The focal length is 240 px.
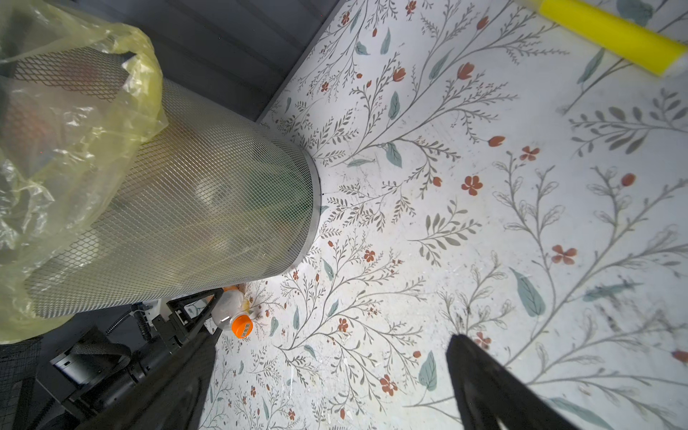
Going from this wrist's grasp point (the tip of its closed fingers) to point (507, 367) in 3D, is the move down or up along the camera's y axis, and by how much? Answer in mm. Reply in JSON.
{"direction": "down", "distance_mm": 65}

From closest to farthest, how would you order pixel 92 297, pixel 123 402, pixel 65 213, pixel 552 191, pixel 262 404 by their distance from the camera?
pixel 123 402, pixel 65 213, pixel 552 191, pixel 92 297, pixel 262 404

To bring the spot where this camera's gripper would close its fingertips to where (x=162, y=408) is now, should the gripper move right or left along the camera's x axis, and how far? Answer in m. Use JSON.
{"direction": "left", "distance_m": 0.047}

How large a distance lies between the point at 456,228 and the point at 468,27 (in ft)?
0.607

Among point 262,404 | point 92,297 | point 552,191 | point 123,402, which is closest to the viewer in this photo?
point 123,402

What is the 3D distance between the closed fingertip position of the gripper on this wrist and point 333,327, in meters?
0.235

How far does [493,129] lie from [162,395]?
0.265m

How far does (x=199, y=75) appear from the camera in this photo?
423 millimetres

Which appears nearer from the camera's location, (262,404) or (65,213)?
(65,213)

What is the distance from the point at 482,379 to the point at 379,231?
8.20 inches

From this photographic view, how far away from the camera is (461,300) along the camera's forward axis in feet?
0.707

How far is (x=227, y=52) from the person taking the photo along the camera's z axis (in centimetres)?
41.0

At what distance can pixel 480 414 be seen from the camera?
0.078m

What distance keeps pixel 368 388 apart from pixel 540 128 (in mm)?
286

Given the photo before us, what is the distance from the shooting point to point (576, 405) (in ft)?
0.534

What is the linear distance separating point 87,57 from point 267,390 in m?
0.434

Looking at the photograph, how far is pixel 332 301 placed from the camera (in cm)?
31.6

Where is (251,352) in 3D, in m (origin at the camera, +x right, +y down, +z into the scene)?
(-0.141, 0.236, 0.427)

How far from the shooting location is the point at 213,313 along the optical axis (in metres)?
0.413

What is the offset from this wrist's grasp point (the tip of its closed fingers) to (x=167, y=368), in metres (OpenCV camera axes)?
(-0.050, -0.004, -0.020)

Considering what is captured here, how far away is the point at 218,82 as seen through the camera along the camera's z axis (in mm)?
446

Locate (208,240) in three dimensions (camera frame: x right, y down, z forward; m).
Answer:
(-0.127, 0.029, 0.250)

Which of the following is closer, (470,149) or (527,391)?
(527,391)

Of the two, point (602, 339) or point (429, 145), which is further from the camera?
point (429, 145)

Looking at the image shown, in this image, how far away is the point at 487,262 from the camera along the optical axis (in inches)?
8.08

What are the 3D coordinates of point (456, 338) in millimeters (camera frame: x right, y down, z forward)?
(46, 45, 89)

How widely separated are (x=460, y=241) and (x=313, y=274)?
0.652 feet
